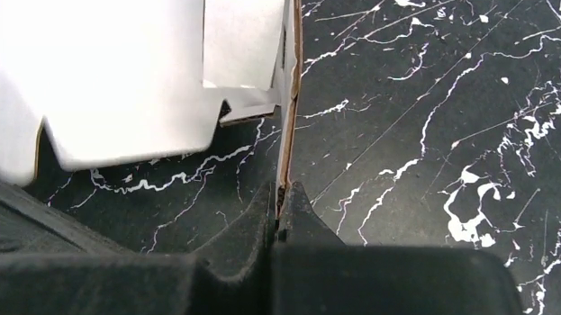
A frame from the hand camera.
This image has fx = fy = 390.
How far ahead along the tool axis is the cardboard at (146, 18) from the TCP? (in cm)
8
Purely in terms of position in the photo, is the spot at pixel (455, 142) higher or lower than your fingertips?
higher
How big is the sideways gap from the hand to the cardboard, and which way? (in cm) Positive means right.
-6
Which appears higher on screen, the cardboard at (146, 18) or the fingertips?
the cardboard at (146, 18)
